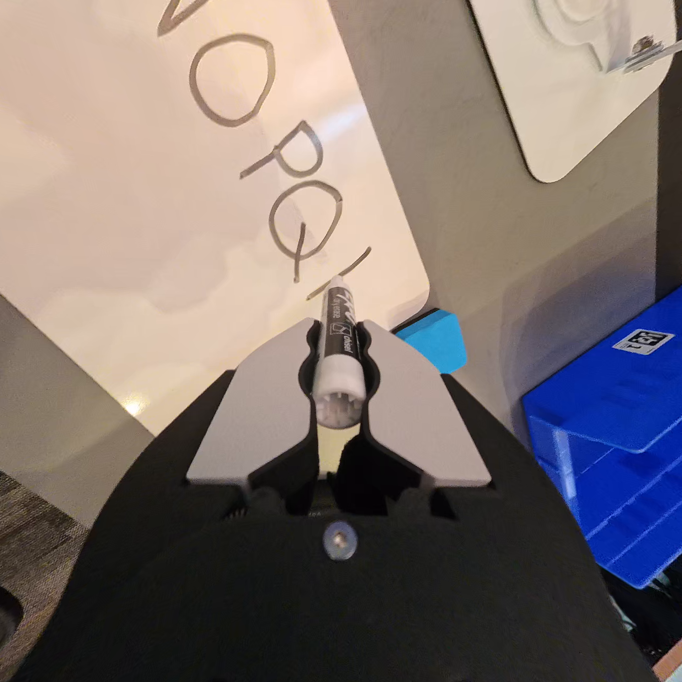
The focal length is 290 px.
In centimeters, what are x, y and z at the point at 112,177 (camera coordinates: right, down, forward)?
(-12.0, -8.5, 15.0)

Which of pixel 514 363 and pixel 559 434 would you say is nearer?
pixel 559 434

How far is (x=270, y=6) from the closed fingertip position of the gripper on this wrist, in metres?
0.173

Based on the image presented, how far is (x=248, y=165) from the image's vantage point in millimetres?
168

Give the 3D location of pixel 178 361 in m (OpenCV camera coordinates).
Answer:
(-0.105, 0.013, 0.186)

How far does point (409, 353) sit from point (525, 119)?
0.233 meters

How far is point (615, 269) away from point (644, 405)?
5.77 inches

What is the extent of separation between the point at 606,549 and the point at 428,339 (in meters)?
0.343

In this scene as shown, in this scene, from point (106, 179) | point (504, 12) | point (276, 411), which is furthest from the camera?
point (504, 12)

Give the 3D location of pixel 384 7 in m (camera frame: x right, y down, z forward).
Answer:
(0.026, -0.196, 0.169)

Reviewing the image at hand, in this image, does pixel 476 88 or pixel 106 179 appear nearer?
pixel 106 179

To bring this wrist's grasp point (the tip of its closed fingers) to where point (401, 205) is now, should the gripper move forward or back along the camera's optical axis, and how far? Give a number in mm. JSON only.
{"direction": "forward", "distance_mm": 61}

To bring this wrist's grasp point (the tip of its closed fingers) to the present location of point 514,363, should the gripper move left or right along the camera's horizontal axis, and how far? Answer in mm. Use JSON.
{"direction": "right", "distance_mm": 176}

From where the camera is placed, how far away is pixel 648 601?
1257mm

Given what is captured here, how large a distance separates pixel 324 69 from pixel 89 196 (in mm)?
148

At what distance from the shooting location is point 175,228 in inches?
6.49

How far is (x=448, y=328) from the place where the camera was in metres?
0.224

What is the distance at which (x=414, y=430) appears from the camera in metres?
0.075

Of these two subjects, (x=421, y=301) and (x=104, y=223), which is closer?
(x=104, y=223)

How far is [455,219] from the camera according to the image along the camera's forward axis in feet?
0.731

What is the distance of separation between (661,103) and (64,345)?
0.501m

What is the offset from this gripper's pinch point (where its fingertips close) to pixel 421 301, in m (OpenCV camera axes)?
(0.066, -0.024, 0.088)

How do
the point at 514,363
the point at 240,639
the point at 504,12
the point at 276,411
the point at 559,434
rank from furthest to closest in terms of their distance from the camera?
1. the point at 514,363
2. the point at 559,434
3. the point at 504,12
4. the point at 276,411
5. the point at 240,639

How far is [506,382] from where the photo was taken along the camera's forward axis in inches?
11.56

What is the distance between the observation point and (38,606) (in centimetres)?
96.7

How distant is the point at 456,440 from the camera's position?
0.073m

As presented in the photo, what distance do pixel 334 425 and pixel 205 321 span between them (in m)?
0.131
